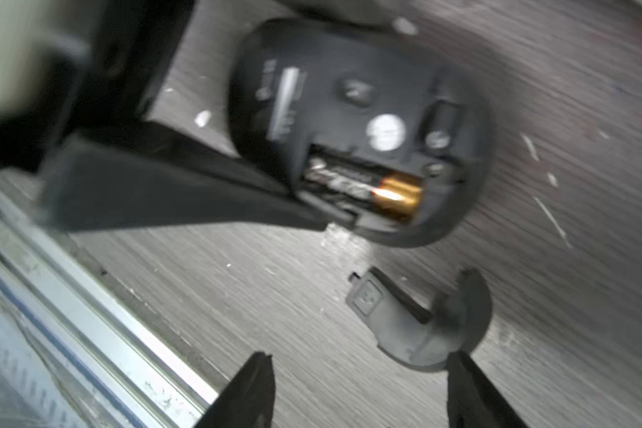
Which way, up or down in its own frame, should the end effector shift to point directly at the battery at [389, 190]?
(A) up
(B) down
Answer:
(A)
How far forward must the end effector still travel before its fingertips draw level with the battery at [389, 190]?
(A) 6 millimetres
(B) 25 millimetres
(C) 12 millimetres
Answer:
(B)
